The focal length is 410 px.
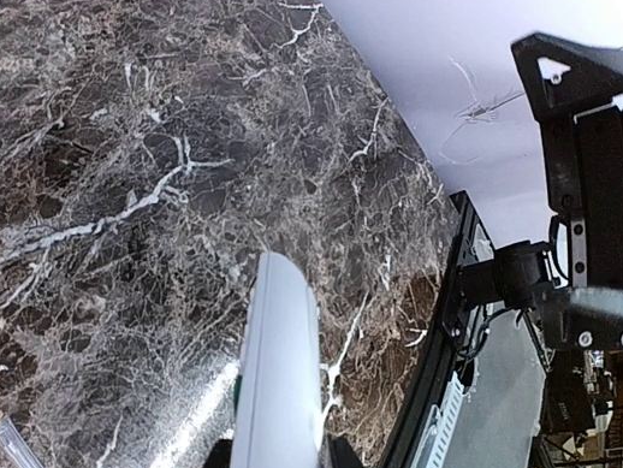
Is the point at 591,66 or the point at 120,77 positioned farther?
the point at 120,77

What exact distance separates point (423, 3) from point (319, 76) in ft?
0.791

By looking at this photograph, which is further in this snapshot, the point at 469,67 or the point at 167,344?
the point at 469,67

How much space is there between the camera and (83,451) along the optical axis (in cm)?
19.1

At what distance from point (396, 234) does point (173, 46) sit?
330mm

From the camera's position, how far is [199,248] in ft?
0.961

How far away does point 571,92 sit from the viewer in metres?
0.169

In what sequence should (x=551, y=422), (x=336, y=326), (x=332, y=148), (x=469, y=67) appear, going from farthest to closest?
(x=551, y=422) > (x=469, y=67) > (x=332, y=148) > (x=336, y=326)

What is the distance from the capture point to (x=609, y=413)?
323.5 cm

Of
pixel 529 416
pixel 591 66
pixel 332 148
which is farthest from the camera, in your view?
pixel 529 416

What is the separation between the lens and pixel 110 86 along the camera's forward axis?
0.270 metres

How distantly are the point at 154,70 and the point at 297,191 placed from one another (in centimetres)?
17.2

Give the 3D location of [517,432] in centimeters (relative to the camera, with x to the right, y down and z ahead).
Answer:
(41.0, 38.2, 67.6)

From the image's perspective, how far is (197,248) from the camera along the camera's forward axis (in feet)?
0.960

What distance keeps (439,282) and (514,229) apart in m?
0.297

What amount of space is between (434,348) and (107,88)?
46.1 centimetres

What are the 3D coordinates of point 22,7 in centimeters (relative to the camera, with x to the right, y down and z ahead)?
(-21.4, -17.3, 22.4)

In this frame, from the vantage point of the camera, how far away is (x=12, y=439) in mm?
157

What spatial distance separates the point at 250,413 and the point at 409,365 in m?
0.405

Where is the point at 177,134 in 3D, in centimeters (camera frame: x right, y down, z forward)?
(-10.4, -7.9, 30.5)

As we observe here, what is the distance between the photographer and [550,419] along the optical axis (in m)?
3.081

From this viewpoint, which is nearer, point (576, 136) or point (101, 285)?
point (576, 136)

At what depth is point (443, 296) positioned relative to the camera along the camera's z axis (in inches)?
21.62
